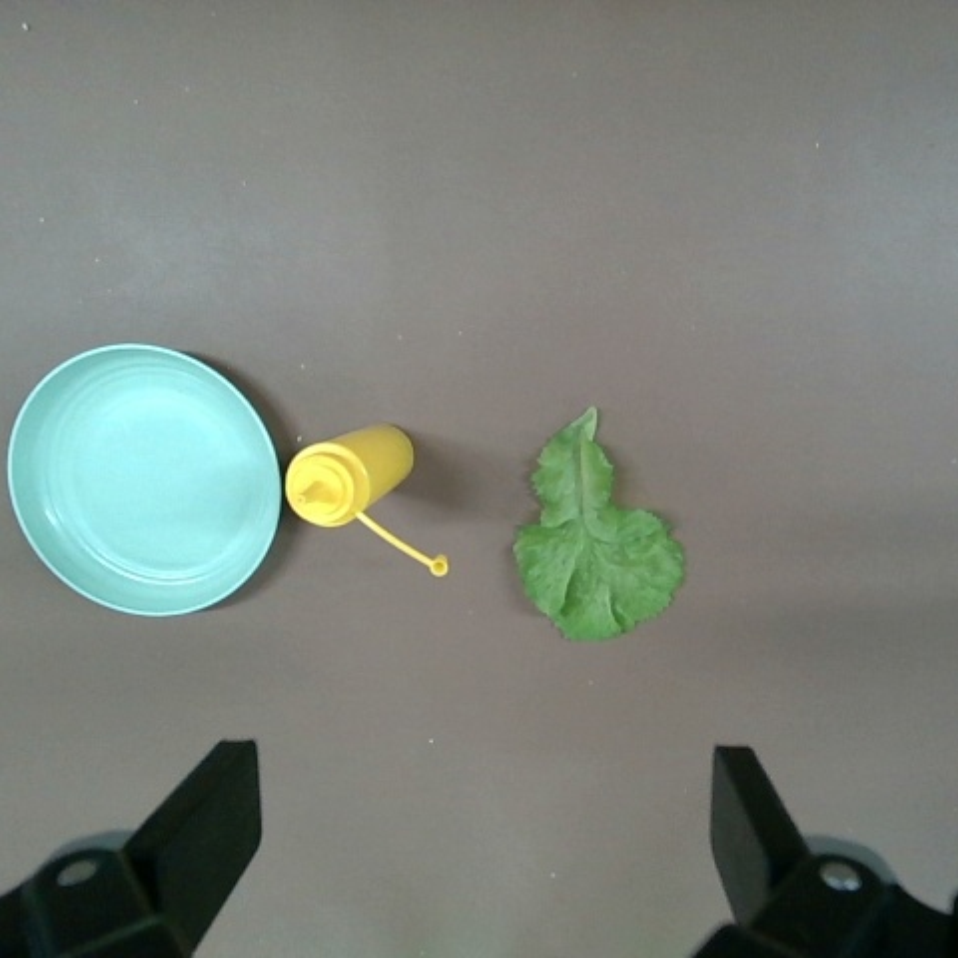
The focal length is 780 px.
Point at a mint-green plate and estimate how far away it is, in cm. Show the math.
Position in the image: (144, 479)
Endpoints: (43, 379), (247, 582)
Apparent span = √((247 − 43)² + (582 − 379)²) = 288 px
Actual span ≈ 20.0 cm
Depth = focal length × actual span / apparent span = 780 × 20.0 / 288 = 54.2 cm
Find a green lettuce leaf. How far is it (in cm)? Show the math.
Position in the image: (595, 539)
Endpoints: (537, 464), (637, 624)
Apparent span = √((637 − 537)² + (624 − 464)²) = 189 px
Actual span ≈ 14.0 cm
Depth = focal length × actual span / apparent span = 780 × 14.0 / 189 = 57.8 cm
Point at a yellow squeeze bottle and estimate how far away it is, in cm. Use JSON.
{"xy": [350, 478], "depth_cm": 42.0}
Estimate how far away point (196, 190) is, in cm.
53.7
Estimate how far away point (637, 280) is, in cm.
53.9
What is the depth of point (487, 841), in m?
0.62
